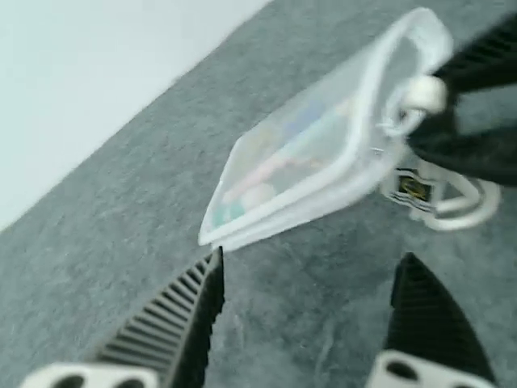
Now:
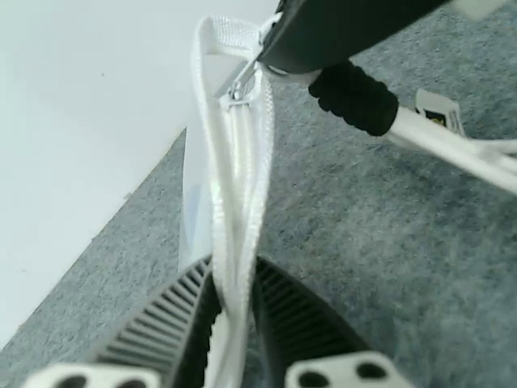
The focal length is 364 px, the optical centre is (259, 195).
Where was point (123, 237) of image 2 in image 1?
[170, 118]
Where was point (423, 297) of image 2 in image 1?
[429, 237]
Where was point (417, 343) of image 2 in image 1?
hidden
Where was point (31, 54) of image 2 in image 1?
out of view
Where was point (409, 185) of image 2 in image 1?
hidden
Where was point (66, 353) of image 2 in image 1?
[110, 204]
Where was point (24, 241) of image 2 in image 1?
[75, 95]
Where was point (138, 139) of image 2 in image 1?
[194, 22]
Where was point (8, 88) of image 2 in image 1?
out of view
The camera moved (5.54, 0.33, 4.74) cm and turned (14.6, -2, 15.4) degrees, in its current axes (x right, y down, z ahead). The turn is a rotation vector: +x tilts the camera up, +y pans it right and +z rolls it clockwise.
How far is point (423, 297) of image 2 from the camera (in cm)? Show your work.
In image 1: (429, 237)
Lens distortion: small
Corrected for the turn = (429, 237) rotated by (-14.6, 2, -15.4) degrees = (472, 283)
Shift in x = 472 − 423 = 49 px
Pixels from centre = 472 − 259 = 213 px
Depth = (focal length × move right − pixels from centre × move ahead) / shift = (364 × 5.54 − 213 × 4.74) / 49 = (2016.56 − 1009.62) / 49 = 1006.94 / 49 = 20.5 cm
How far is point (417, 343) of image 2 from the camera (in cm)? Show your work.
In image 1: hidden, so can't triangulate
Depth ≈ 19.9 cm
